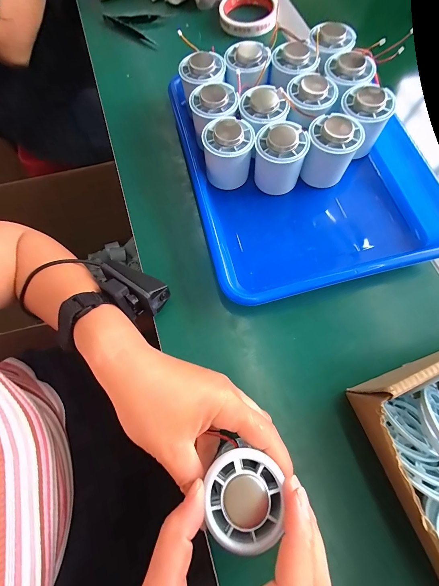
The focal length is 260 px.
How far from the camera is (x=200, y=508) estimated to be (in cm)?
16.3

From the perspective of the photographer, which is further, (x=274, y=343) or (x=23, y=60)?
(x=23, y=60)

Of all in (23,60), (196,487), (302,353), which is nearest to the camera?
(196,487)

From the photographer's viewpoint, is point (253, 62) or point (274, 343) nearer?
point (274, 343)

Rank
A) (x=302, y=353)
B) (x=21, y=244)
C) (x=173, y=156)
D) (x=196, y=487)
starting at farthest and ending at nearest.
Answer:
(x=173, y=156), (x=21, y=244), (x=302, y=353), (x=196, y=487)

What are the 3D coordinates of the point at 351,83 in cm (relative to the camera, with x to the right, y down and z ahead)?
(14.6, -23.2, 28.6)

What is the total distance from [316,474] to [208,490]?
0.345ft

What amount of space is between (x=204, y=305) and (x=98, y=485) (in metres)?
0.305

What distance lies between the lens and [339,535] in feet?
0.692

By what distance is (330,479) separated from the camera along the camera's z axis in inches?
8.61

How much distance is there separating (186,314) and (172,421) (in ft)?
0.387

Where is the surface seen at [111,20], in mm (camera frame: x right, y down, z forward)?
(-177, -446, 425)

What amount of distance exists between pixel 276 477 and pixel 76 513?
12.92 inches

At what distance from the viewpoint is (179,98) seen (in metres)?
0.347

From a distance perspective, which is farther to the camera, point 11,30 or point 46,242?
point 11,30

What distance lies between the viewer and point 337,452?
8.78 inches

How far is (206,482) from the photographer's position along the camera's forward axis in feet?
0.572

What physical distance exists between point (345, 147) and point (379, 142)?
8.2 cm

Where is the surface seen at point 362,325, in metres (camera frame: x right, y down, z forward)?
(0.146, 0.033, 0.266)

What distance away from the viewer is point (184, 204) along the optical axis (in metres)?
0.319

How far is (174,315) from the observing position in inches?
10.74

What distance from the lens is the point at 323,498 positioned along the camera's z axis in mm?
216

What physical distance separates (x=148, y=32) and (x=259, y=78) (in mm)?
259
